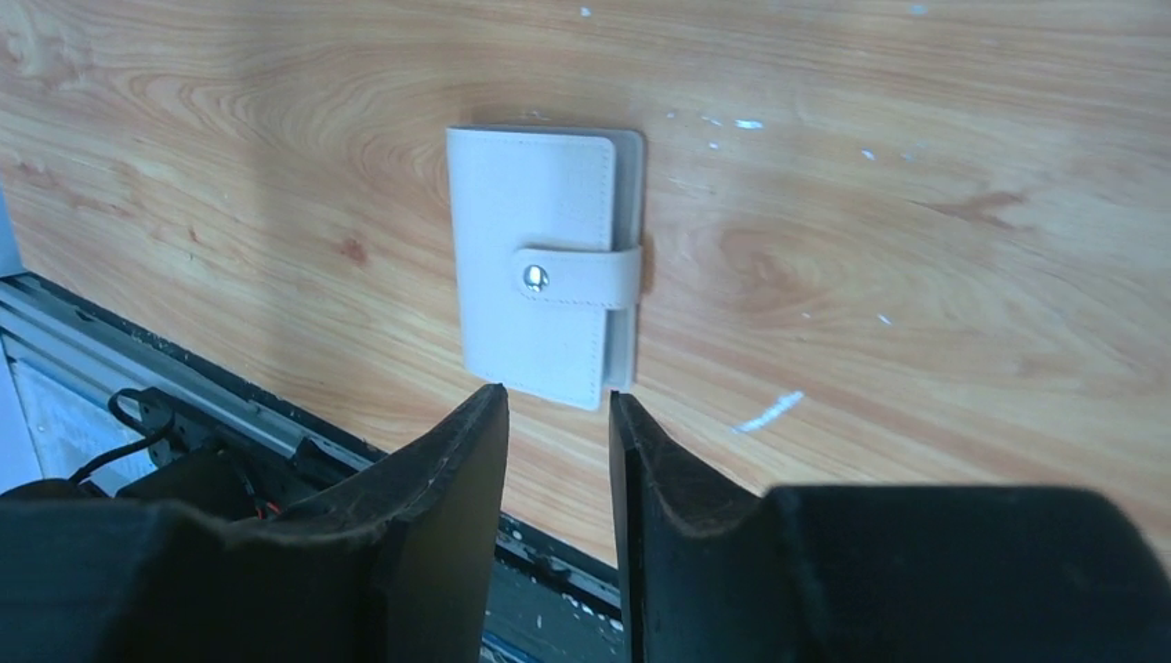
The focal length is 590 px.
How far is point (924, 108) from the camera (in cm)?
17.3
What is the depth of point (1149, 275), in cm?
16.3
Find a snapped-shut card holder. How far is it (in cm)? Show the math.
Location: (547, 183)
Edges: (539, 395), (546, 129)
Apparent span = sqrt((546 - 539)**2 + (395 - 129)**2) = 266 px
Real span ~ 10.5 cm
Distance = focal length * real span / apparent span = 590 * 10.5 / 266 = 23.3 cm
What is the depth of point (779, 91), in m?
0.19
